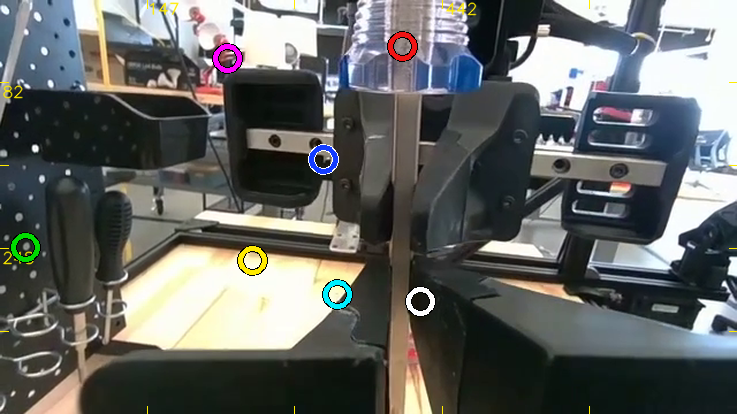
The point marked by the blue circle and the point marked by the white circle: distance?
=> 0.105 meters.
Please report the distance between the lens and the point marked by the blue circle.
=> 0.176 meters.
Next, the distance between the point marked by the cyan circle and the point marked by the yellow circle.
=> 0.181 meters.
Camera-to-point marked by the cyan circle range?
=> 0.580 meters.
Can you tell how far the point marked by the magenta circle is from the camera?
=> 2.014 meters.
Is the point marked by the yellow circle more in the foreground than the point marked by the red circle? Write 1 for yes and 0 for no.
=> 0
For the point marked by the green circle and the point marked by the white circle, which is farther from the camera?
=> The point marked by the green circle.
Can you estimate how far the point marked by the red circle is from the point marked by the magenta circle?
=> 2.226 meters.
